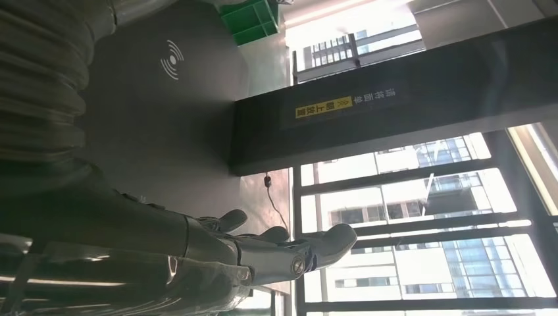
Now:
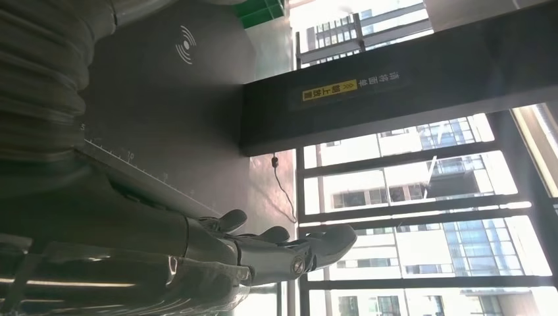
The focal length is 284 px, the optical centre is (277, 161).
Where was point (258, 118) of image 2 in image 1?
[250, 135]
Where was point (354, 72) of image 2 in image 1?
[349, 88]
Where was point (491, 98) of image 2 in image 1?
[490, 115]
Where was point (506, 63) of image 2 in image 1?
[504, 80]
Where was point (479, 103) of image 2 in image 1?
[478, 121]
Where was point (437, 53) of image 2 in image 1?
[433, 70]
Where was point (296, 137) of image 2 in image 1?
[290, 156]
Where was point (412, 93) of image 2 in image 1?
[408, 110]
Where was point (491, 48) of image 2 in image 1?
[488, 65]
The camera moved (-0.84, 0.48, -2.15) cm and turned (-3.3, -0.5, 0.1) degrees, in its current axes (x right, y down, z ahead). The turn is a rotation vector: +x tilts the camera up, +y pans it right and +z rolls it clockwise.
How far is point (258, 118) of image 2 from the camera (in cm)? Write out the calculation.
Same point in image 1: (250, 135)
Lens distortion: small
Corrected for the turn = (250, 135) rotated by (3.3, 0.5, -0.1) degrees = (252, 118)
Parallax in x = 252 - 258 = -6 px, too small to triangulate
Depth by eye ≈ 50.2 cm
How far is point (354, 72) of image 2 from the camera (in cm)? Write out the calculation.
Same point in image 1: (349, 88)
Lens distortion: small
Corrected for the turn = (349, 88) rotated by (3.3, 0.5, -0.1) degrees = (353, 70)
Parallax in y = 70 - 72 = -2 px, too small to triangulate
Depth by eye ≈ 46.3 cm
